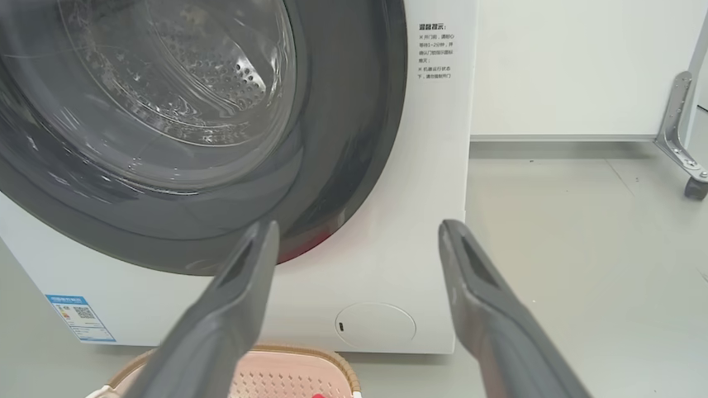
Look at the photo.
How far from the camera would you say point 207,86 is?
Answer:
Around 43.7 cm
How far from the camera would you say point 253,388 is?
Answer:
Around 48.9 cm
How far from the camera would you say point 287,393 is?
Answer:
Around 48.7 cm
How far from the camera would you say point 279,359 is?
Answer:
Around 46.8 cm
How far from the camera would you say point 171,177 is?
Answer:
Around 45.8 cm
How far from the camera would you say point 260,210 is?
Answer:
Around 43.3 cm
